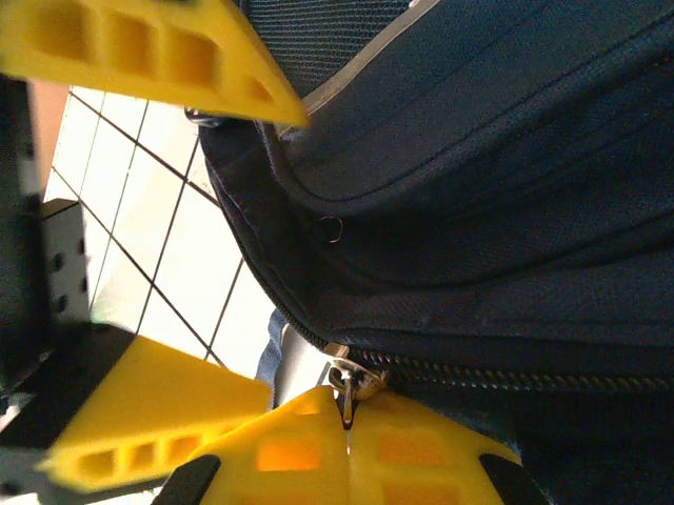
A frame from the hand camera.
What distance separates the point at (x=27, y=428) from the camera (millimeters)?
120 millimeters

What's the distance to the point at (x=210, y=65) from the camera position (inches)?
3.6 inches

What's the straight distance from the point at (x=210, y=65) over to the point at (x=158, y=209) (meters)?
0.309 meters

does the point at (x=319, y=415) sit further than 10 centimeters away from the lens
no

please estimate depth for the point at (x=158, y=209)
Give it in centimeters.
37.1 centimeters

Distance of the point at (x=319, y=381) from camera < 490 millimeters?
yes

